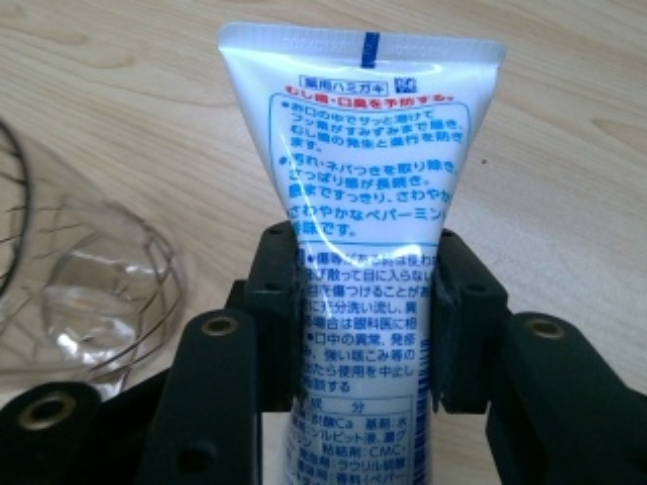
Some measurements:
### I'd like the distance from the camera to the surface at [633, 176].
0.186 m

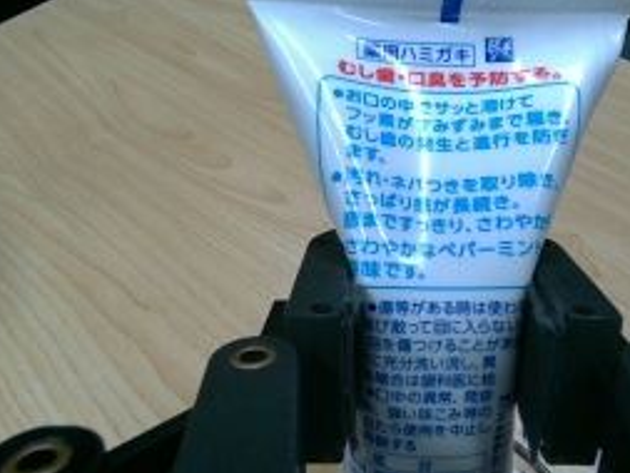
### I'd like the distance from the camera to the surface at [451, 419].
0.084 m

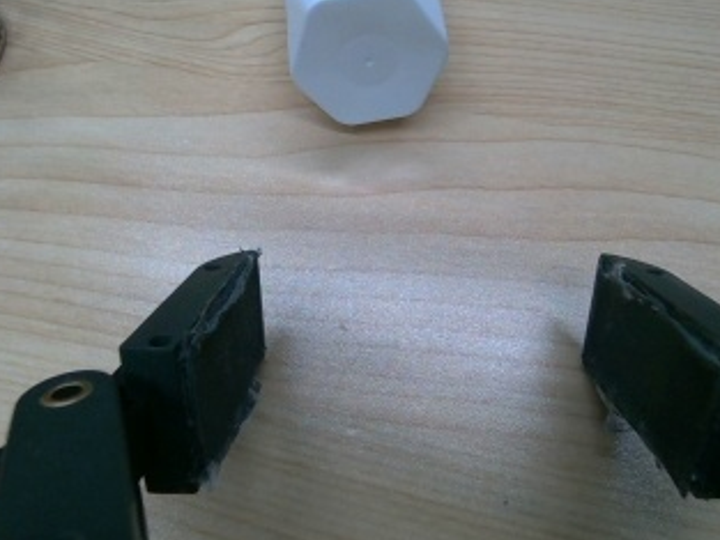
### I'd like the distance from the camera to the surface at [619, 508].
0.090 m

